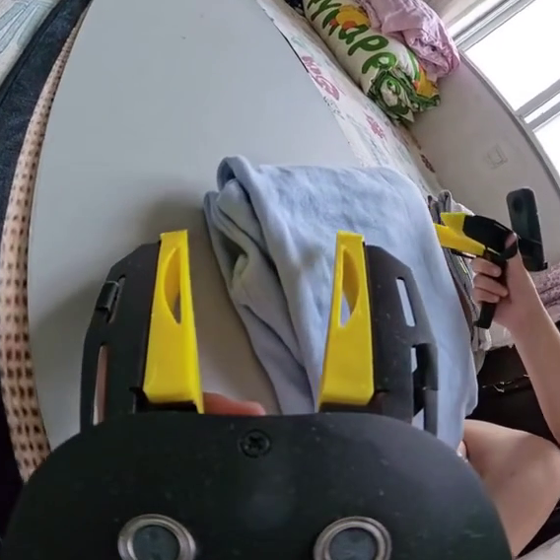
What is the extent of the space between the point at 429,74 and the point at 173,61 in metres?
1.777

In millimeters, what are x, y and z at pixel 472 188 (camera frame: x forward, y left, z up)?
(1431, -1226, 514)

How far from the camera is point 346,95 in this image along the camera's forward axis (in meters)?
0.888

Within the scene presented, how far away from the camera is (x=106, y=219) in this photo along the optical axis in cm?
17.7

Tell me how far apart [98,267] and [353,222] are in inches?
8.84

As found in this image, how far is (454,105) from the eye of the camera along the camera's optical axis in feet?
4.502

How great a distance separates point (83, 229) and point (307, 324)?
17.7 centimetres

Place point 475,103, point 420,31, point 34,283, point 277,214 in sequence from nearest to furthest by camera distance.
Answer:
point 34,283 → point 277,214 → point 420,31 → point 475,103

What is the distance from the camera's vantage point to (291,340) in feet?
0.697

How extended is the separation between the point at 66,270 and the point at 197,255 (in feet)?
0.339

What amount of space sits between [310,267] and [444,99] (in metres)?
1.997

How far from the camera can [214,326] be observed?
212 mm

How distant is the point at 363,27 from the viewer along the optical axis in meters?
1.053

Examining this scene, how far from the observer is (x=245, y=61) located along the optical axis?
415 millimetres

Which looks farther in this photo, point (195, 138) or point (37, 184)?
point (195, 138)

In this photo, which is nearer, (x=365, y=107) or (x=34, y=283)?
(x=34, y=283)

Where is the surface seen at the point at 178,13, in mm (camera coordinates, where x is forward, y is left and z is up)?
(337, 192, 496)

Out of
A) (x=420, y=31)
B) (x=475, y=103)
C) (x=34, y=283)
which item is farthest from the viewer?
(x=475, y=103)

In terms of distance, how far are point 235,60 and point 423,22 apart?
4.544 feet

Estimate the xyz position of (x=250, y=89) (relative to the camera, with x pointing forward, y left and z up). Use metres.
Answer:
(0.382, 0.047, 0.313)

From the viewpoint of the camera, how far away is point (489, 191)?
1.358 m

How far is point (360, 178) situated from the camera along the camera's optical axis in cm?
29.2

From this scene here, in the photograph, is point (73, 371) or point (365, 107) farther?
point (365, 107)
